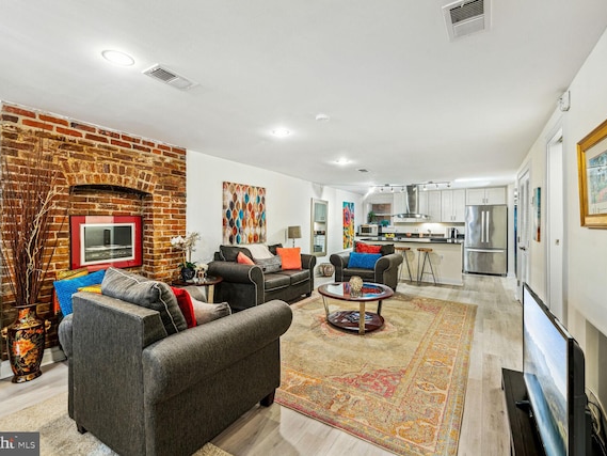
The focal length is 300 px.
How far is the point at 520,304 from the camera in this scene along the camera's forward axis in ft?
14.8

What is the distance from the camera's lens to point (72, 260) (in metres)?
3.02

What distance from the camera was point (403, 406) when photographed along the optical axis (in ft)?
6.65

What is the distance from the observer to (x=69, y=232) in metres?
3.00

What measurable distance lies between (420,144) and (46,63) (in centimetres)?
357

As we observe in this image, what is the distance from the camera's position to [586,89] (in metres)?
1.79

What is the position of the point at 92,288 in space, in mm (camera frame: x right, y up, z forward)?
(-1555, -448, 2218)

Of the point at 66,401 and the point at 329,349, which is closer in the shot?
the point at 66,401

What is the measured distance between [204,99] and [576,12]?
7.68 ft

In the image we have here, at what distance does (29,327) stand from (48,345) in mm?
471

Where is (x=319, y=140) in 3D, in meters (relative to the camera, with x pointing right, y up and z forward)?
(0.19, 1.04, 3.55)

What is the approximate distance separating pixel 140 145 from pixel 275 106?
6.36 ft

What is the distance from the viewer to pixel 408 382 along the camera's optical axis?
7.62 ft

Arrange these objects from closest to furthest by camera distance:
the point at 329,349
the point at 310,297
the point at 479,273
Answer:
the point at 329,349, the point at 310,297, the point at 479,273

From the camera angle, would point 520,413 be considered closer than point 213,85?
Yes

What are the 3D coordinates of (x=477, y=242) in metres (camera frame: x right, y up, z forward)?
(4.31, -0.37, 7.33)

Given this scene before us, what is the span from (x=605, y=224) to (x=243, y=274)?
333 centimetres

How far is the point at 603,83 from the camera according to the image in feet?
5.11

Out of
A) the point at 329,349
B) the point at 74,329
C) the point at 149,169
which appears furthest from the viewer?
the point at 149,169

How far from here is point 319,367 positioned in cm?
254

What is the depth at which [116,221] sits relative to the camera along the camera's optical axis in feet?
11.4

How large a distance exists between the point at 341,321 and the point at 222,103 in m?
2.65
